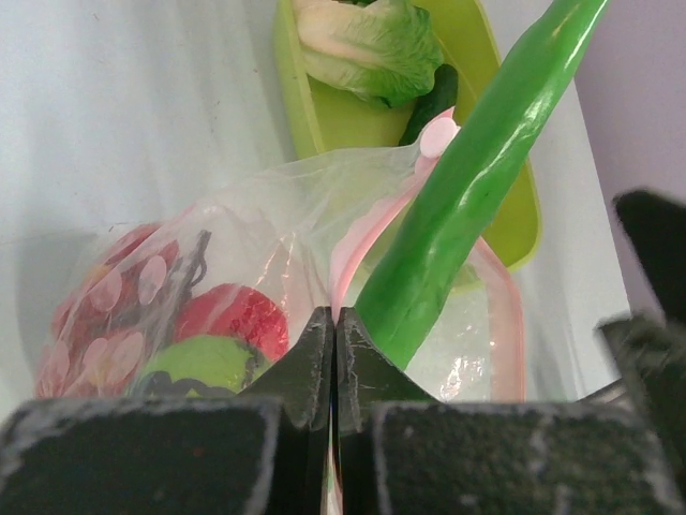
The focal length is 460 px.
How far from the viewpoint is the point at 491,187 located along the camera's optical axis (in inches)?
5.56

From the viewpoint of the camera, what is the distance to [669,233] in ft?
0.60

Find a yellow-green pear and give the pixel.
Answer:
[199,359]

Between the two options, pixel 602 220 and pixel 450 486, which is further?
pixel 602 220

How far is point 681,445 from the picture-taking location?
129 mm

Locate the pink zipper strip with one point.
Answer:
(357, 241)

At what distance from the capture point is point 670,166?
2.416 feet

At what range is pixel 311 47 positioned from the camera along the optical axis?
0.43 meters

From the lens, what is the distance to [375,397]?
0.262 feet

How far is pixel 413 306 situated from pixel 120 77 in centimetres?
36.6

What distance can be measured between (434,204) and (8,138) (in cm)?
35.6

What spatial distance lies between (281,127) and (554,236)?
17.19 inches

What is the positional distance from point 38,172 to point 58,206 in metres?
0.03

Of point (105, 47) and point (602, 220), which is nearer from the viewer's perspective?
point (105, 47)

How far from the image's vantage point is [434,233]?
148mm

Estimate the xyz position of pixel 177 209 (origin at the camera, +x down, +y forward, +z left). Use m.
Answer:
(-0.042, 0.403, 0.145)

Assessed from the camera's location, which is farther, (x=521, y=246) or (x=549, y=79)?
(x=521, y=246)

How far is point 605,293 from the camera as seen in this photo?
2.352ft

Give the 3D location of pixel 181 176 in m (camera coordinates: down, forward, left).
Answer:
(-0.072, 0.410, 0.144)
